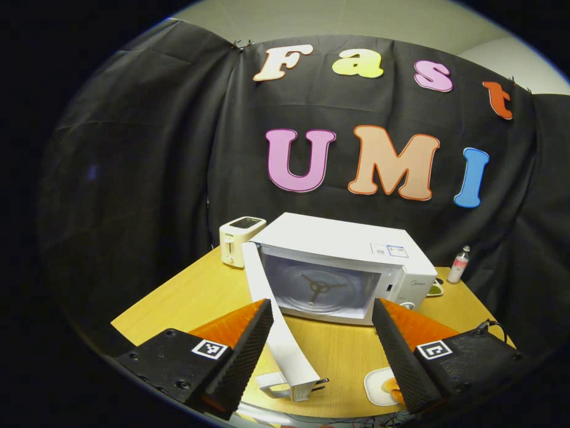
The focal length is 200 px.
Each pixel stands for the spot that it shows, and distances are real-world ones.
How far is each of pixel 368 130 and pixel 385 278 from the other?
61.0 cm

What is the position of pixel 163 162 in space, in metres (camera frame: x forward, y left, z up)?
(0.664, 0.507, 0.228)

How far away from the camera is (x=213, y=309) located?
45.7 cm

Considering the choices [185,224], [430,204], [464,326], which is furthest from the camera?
[185,224]

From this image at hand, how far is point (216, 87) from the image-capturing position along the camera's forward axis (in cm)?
74.2

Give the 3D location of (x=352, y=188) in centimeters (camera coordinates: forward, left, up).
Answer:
(71.8, -25.5, 11.5)

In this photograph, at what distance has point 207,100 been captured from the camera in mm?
737

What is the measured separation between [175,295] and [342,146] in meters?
0.830

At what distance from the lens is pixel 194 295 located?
1.645 ft

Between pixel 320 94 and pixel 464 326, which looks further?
pixel 320 94

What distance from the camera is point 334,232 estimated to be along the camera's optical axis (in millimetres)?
486

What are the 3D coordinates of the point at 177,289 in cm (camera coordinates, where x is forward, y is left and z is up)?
(51.4, 35.5, -26.2)

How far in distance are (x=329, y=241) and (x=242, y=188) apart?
0.588 m

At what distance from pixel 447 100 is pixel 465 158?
0.316m

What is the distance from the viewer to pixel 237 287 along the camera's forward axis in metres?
0.571

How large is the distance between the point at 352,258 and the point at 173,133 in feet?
2.716

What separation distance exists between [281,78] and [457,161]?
886 mm

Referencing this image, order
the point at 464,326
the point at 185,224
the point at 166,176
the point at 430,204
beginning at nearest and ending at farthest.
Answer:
the point at 464,326
the point at 430,204
the point at 166,176
the point at 185,224

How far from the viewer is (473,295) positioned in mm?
407

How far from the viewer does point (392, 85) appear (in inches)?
21.99

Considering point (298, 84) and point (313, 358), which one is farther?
point (298, 84)

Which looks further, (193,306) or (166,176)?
(166,176)

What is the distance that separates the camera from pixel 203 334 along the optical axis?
0.288 ft
